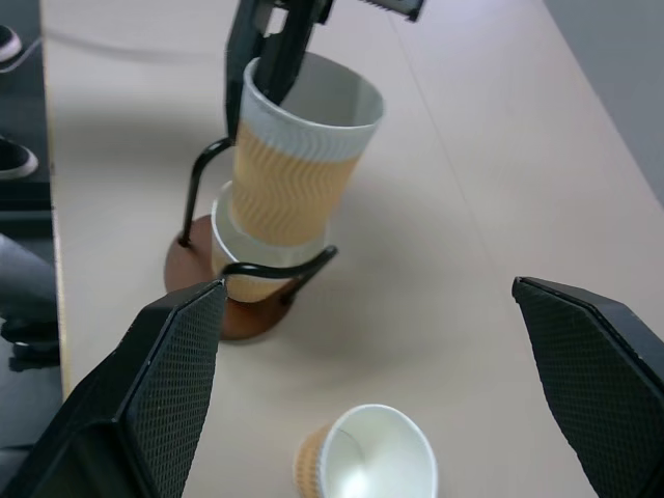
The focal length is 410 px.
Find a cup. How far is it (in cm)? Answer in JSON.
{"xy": [371, 453], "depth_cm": 29.4}
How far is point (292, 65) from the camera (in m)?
0.19
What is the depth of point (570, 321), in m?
0.08
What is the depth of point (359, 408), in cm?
24.6
